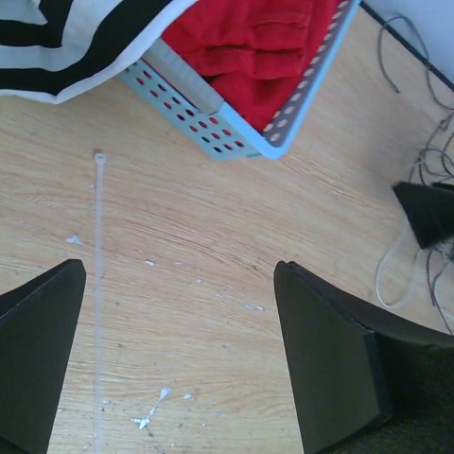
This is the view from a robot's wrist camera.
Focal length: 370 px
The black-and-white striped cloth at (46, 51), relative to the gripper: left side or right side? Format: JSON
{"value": "left"}

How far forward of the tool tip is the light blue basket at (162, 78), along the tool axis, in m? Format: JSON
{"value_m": 0.174}

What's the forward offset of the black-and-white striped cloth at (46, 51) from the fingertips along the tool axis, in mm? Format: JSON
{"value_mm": 187}

